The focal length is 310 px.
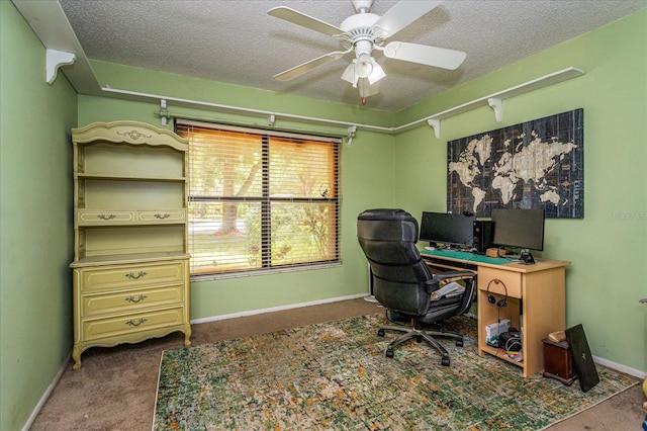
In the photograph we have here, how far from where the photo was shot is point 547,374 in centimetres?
211

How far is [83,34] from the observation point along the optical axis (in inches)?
94.3

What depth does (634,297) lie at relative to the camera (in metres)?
2.16

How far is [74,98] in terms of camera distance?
105 inches

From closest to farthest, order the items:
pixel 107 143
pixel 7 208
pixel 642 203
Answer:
1. pixel 7 208
2. pixel 642 203
3. pixel 107 143

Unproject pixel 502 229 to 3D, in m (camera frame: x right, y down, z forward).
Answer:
(1.56, 0.12, 2.70)

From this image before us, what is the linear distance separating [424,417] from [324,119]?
3031 millimetres

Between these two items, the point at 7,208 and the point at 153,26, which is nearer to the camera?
the point at 7,208

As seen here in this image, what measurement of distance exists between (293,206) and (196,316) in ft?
5.21

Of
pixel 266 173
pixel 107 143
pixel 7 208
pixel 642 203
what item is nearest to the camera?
pixel 7 208

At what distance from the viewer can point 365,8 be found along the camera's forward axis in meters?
1.87

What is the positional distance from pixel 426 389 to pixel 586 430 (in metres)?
0.81

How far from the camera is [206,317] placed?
3262 mm

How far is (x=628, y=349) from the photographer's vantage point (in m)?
2.19

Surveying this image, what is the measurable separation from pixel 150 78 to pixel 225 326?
8.37 feet

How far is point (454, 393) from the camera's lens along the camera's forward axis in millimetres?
1968

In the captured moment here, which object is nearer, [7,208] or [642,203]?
[7,208]

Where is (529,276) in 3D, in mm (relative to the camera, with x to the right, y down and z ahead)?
(1423, 423, 2145)

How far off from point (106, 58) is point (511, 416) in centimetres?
406

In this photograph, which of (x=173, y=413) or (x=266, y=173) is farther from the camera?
(x=266, y=173)

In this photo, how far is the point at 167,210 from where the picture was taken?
2.74 m

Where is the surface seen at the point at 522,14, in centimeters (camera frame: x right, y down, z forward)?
(139, -140, 216)

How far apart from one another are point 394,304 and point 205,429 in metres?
1.49
